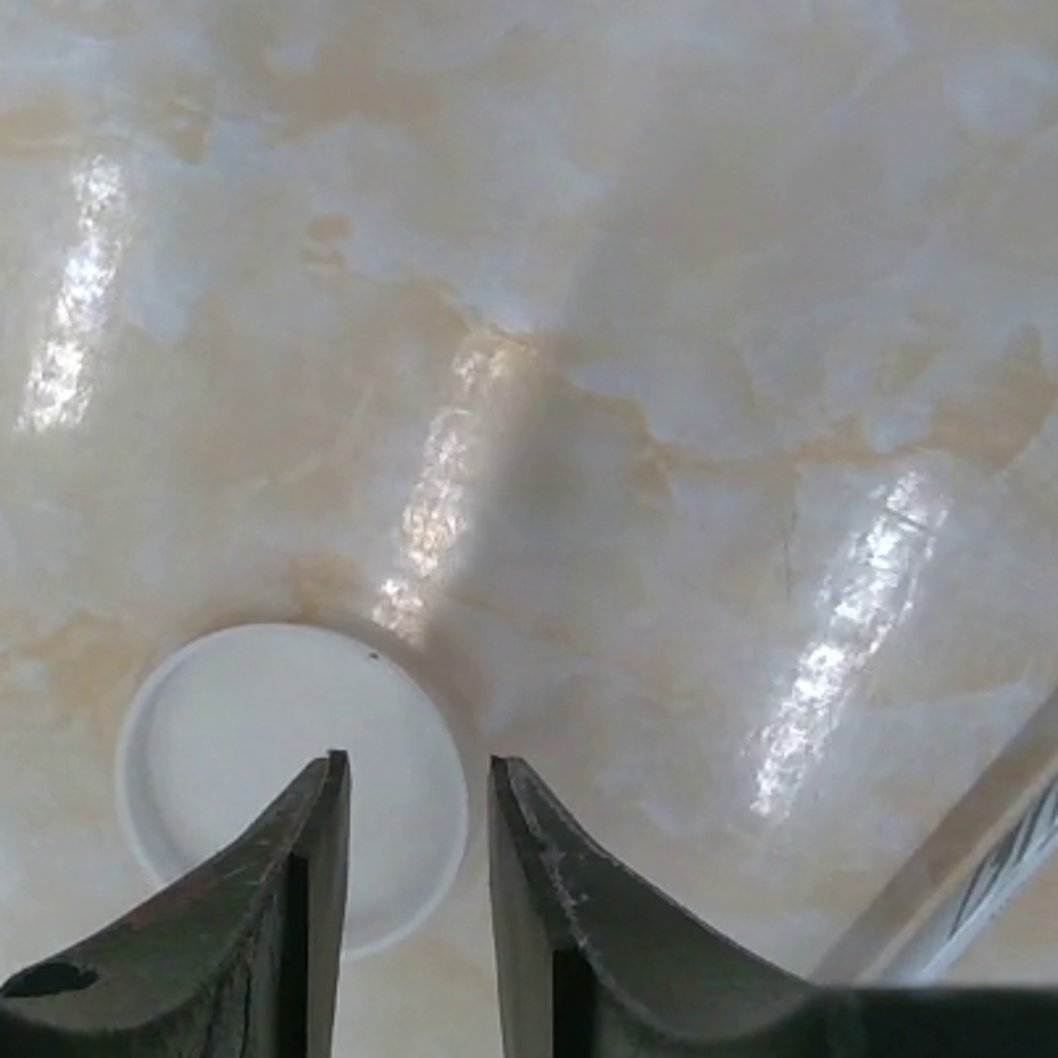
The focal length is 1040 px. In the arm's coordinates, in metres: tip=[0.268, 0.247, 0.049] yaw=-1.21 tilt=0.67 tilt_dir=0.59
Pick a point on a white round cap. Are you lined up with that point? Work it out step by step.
White round cap: pixel (248, 704)
Going straight down, the gripper lands at: (457, 710)
Error right in the image ≈ -0.040 m
Error up in the image ≈ -0.001 m
Image right, in the arm's axes = (cos(yaw), sin(yaw)) = (cos(-1.21), sin(-1.21)) = (0.353, -0.936)
Image up, in the arm's axes = (-sin(yaw), cos(yaw)) = (0.936, 0.353)
Move = error right · image right + error up · image up = -0.040 · (0.353, -0.936) + (-0.001) · (0.936, 0.353) = (-0.015, 0.037) m
Goal = tip + move = (0.268, 0.247) + (-0.015, 0.037) = (0.253, 0.284) m
Distance to move = √((-0.015)² + 0.037²) = 0.040 m
Lined up (within 0.02 m)? 0.040 ≥ 0.02, so no
